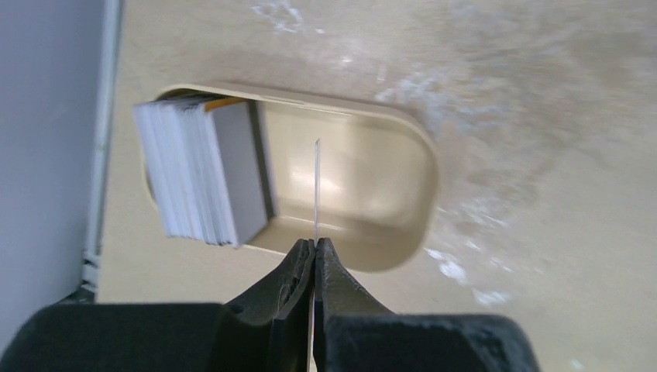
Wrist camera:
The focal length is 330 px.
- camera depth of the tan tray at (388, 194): 23.4cm
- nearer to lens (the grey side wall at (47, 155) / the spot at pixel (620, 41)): the spot at pixel (620, 41)
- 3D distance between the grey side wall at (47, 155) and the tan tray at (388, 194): 29.1cm
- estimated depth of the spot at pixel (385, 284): 26.3cm
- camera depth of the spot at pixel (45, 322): 3.2cm
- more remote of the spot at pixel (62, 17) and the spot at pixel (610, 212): the spot at pixel (62, 17)
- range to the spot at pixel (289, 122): 23.2cm
